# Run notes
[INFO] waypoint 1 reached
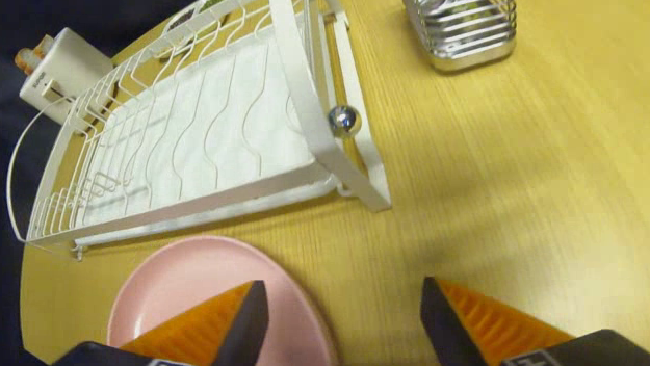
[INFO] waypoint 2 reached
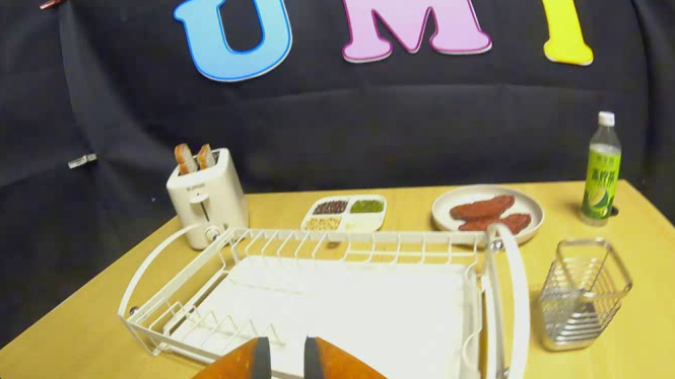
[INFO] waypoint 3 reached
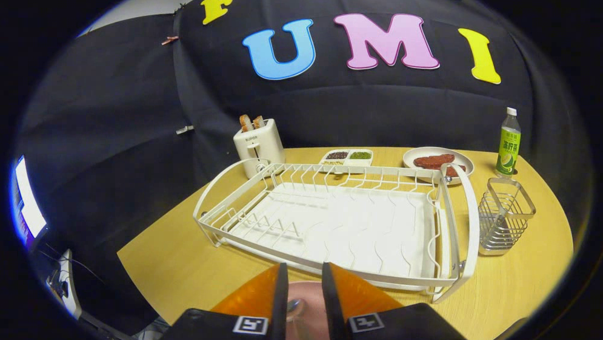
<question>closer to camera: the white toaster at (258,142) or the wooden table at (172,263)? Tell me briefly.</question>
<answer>Going with the wooden table.</answer>
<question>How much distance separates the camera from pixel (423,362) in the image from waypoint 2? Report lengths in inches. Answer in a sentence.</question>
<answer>The depth is 11.4 inches.</answer>
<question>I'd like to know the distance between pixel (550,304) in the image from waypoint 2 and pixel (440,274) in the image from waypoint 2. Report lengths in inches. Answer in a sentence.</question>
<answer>It comes to 6.7 inches.</answer>
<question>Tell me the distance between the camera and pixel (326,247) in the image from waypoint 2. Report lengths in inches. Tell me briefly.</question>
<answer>Around 21.6 inches.</answer>
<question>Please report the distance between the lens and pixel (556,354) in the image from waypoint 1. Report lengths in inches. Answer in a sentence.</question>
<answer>Pixel (556,354) in the image from waypoint 1 sits about 2.6 inches away.</answer>
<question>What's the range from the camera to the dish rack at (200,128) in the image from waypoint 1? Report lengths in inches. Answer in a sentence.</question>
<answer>It's about 13.4 inches away.</answer>
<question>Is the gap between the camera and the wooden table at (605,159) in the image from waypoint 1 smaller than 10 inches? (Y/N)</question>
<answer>Y</answer>
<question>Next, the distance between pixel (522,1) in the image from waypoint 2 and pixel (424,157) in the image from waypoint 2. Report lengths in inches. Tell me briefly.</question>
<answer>Roughly 21.2 inches in a straight line.</answer>
